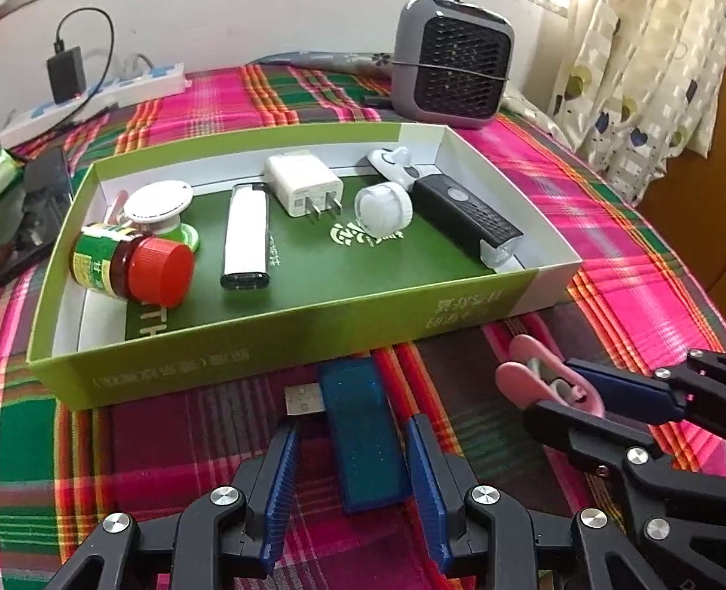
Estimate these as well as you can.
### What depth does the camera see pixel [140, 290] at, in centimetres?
About 12.9cm

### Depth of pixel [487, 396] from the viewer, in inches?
About 5.7in

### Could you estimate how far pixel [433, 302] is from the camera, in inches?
About 5.3in

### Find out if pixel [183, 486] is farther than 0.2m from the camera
No

